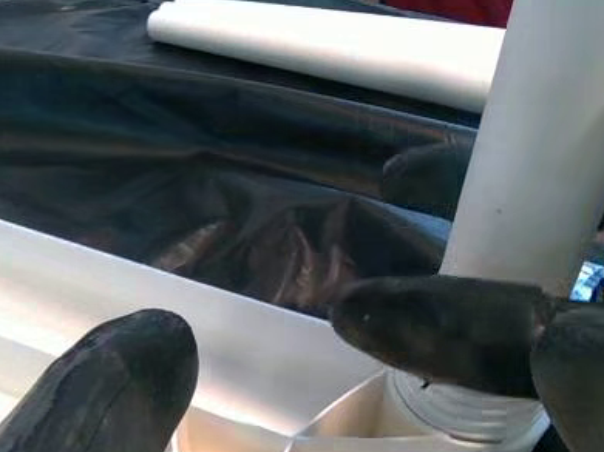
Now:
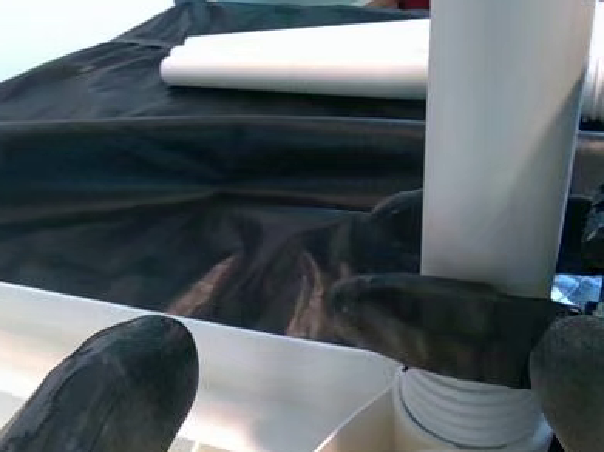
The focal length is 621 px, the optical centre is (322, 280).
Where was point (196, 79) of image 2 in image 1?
[184, 38]
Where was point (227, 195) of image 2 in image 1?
[213, 158]
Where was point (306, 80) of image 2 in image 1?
[301, 59]
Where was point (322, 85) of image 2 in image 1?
[316, 66]
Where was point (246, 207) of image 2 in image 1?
[232, 174]
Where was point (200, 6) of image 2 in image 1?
out of view
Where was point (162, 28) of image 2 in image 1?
out of view
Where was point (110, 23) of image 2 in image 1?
out of view
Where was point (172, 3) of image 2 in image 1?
out of view
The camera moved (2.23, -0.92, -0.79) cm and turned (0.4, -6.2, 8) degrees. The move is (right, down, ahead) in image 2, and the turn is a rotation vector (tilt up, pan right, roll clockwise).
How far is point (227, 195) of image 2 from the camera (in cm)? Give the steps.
In image 1: (213, 158)
Lens distortion: small
With the camera's turn undone = (213, 158) rotated by (-0.4, 6.2, -8) degrees = (266, 176)
Shift in x = 266 - 227 = 39 px
Pixels from centre = 266 - 322 = -56 px
Depth = (focal length × move right - pixels from centre × move ahead) / shift = (621 × 2.23 - (-56) × (-0.79)) / 39 = (1384.83 - 44.24) / 39 = 1340.59 / 39 = 34.4 cm
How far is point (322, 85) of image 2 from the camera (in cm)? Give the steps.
In image 1: (316, 66)
Lens distortion: small
With the camera's turn undone = (316, 66) rotated by (-0.4, 6.2, -8) degrees = (354, 69)
Shift in x = 354 - 322 = 32 px
Pixels from centre = 354 - 322 = 32 px
Depth = (focal length × move right - pixels from centre × move ahead) / shift = (621 × 2.23 - 32 × (-0.79)) / 32 = (1384.83 - (-25.28)) / 32 = 1410.11 / 32 = 44.1 cm
